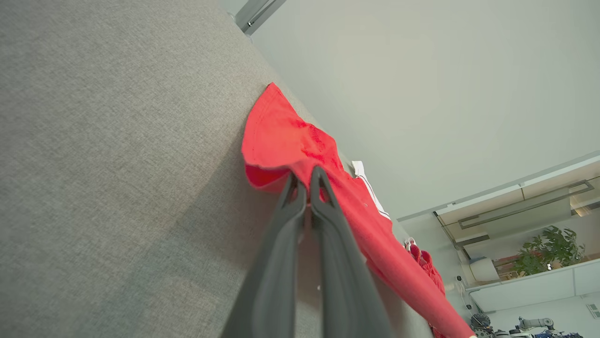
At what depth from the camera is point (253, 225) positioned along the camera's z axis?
210 mm

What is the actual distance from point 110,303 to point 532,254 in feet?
18.948

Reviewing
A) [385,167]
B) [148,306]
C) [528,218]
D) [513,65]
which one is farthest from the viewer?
[528,218]

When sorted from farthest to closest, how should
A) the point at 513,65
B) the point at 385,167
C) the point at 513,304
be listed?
1. the point at 513,304
2. the point at 385,167
3. the point at 513,65

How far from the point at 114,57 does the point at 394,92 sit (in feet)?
2.258

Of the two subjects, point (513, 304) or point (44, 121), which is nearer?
point (44, 121)

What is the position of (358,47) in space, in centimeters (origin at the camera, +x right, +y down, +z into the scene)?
(16.4, -32.2, 63.2)

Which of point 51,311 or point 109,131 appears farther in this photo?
point 109,131

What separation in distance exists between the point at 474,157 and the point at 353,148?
1.354ft

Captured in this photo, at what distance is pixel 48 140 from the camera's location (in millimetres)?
125

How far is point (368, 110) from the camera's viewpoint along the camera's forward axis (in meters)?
0.734

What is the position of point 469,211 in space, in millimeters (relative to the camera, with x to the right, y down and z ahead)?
(2988, 843, 3941)

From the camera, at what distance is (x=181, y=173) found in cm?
17.6

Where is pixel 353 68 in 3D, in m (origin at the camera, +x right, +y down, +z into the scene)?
(0.158, -0.276, 0.667)

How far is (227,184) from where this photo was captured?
204 mm

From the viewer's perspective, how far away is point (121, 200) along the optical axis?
143 millimetres

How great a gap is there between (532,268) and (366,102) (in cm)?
533.0

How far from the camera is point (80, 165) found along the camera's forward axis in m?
0.133

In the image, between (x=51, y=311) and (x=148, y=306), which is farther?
(x=148, y=306)

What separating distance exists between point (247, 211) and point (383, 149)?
698 mm

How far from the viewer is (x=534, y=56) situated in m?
0.573

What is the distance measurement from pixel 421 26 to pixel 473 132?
1.254 ft

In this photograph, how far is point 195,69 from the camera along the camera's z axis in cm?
23.1
